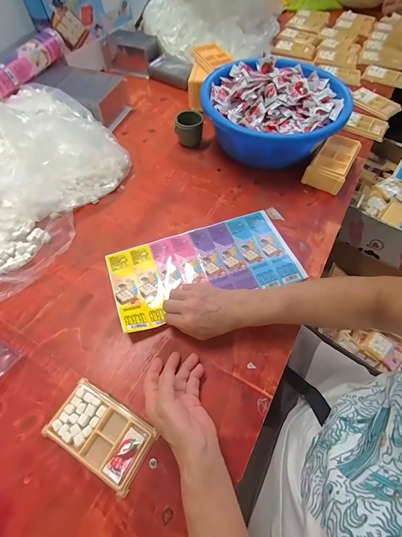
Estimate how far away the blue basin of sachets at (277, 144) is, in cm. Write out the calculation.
Endpoints: (201, 105), (353, 105)
Physical span ≈ 36.2 cm
Apparent span = 353 - 201 = 152 px
Focal length ≈ 270 px
Distance = focal length × physical span / apparent span = 270 × 36.2 / 152 = 64.3 cm
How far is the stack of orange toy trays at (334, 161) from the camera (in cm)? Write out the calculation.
Endpoints: (344, 136), (317, 189)
Physical span ≈ 13.6 cm
Apparent span = √((344 - 317)² + (189 - 136)²) = 59 px
Distance = focal length × physical span / apparent span = 270 × 13.6 / 59 = 62.2 cm
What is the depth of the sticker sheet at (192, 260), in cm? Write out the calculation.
Endpoints: (114, 296), (287, 244)
Physical span ≈ 33.5 cm
Apparent span = √((287 - 114)² + (296 - 244)²) = 181 px
Distance = focal length × physical span / apparent span = 270 × 33.5 / 181 = 50.0 cm
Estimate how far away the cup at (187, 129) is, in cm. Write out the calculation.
Endpoints: (189, 110), (189, 148)
Physical span ≈ 9.4 cm
Apparent span = 148 - 110 = 38 px
Distance = focal length × physical span / apparent span = 270 × 9.4 / 38 = 66.8 cm
